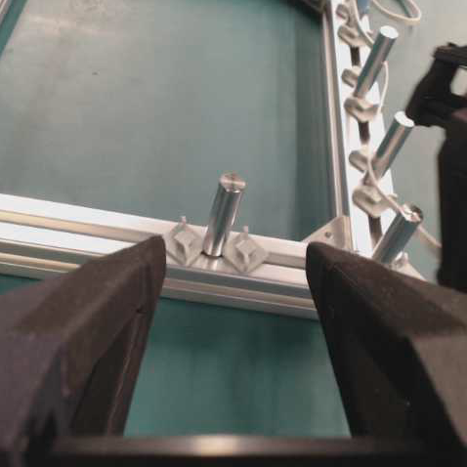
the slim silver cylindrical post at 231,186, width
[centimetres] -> 1.2 centimeters
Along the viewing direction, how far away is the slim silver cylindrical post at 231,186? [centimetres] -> 28.4 centimeters
